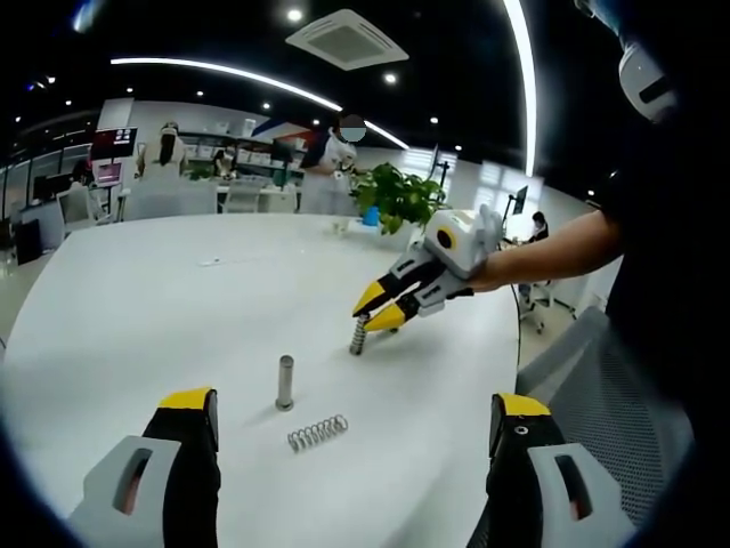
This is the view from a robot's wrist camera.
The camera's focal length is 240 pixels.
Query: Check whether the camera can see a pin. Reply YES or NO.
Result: YES
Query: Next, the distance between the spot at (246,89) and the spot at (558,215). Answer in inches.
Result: 266.0 in
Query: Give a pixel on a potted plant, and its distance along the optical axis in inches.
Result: (399,194), 32.6 in
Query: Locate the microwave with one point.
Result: no microwave in view
